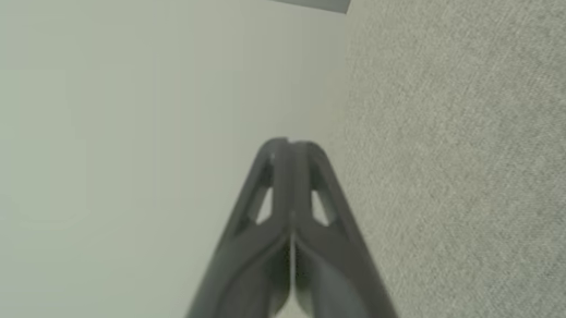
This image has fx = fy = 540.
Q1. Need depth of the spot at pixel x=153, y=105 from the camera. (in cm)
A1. 82.7cm

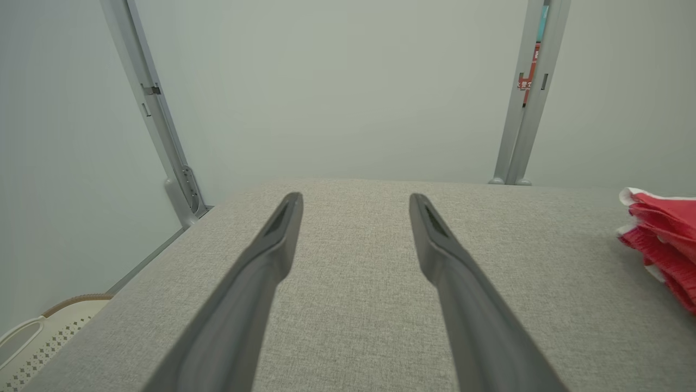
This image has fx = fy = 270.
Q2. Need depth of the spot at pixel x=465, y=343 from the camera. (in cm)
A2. 6.2cm

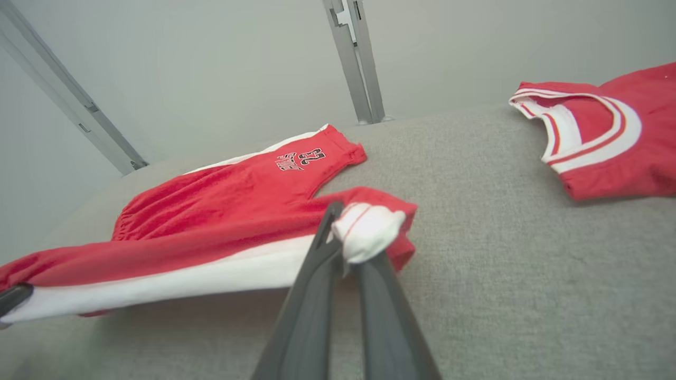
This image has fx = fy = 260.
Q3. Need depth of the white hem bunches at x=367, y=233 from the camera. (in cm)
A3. 7.8cm

